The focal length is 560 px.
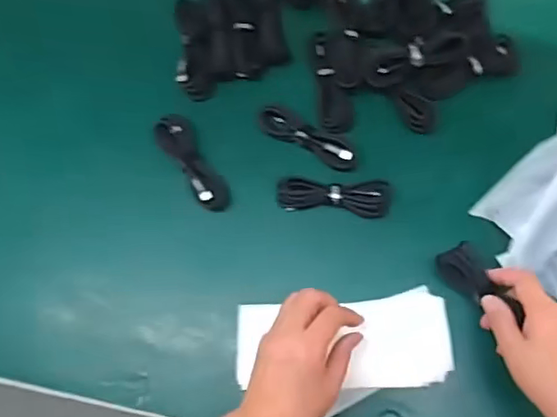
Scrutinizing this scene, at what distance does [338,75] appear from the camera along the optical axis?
0.583 meters

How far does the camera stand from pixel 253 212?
58.1 centimetres

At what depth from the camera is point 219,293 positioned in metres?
0.560

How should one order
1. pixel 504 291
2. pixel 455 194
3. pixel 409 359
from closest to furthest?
1. pixel 504 291
2. pixel 409 359
3. pixel 455 194

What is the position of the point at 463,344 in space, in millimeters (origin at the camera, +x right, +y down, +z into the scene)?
(174, 129, 502)

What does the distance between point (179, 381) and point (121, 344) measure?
0.067 m

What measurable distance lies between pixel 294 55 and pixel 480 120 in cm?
21.4

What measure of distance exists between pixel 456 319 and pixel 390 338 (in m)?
0.066

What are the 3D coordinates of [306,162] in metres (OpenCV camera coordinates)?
(0.032, -0.048, 0.601)

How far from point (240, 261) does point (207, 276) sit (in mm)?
36

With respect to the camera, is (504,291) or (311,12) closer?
(504,291)

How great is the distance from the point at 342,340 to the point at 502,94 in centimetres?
32.2

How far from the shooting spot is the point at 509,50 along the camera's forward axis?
579 millimetres

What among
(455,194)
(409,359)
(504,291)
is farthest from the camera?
(455,194)

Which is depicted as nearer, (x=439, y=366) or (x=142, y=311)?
(x=439, y=366)

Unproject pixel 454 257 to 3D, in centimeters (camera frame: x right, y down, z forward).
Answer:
(16.4, 4.6, 50.3)

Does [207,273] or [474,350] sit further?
[207,273]

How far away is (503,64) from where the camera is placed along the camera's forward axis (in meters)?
0.579

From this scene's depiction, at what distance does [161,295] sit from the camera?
561 mm

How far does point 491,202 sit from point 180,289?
0.319m

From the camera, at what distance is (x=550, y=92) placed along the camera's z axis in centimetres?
57.5

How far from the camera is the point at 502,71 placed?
0.579m

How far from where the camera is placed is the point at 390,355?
0.519 metres
